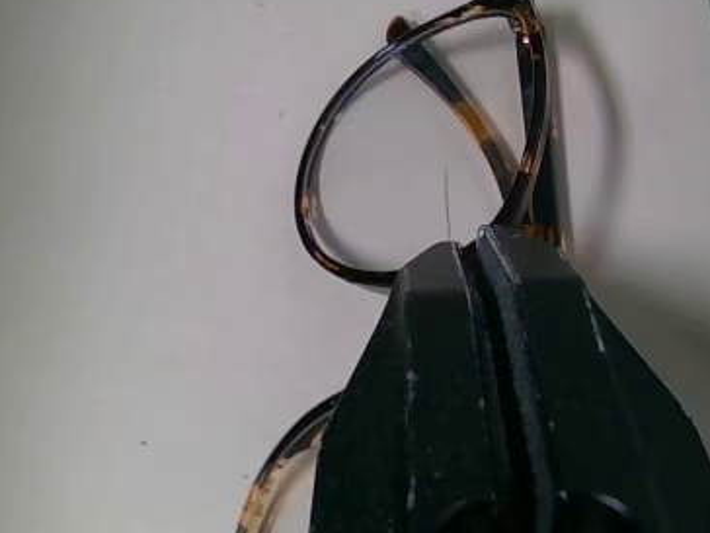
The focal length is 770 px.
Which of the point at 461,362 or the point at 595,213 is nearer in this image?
the point at 461,362

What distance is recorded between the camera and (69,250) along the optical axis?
0.151 m

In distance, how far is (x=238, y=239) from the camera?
0.464ft

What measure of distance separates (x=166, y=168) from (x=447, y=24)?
0.201 ft

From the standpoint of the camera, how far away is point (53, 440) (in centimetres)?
13.6

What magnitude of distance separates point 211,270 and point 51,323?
1.26 inches

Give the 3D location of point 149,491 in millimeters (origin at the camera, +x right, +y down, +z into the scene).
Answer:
(-33, 36, 128)

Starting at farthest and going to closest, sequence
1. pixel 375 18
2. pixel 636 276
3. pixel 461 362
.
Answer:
pixel 375 18
pixel 636 276
pixel 461 362

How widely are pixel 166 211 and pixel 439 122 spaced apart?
54mm

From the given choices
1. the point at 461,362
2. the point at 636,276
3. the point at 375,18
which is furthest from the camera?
the point at 375,18

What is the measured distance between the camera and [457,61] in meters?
0.143

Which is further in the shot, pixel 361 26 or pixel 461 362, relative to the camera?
pixel 361 26

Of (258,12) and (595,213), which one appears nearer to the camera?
(595,213)

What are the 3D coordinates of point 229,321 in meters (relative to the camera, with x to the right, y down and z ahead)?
(-0.022, 0.009, 0.136)

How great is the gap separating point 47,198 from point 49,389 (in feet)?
0.132

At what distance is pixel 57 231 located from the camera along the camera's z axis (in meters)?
0.153

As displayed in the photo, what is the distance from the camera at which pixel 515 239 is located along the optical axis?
0.089m

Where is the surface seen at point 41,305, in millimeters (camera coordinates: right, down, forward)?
(-58, 7, 147)

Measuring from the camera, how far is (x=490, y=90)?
13.8cm

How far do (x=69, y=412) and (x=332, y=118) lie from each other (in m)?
0.070

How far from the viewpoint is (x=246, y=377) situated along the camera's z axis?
0.428 feet

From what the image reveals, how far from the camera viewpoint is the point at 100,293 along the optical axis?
145 mm
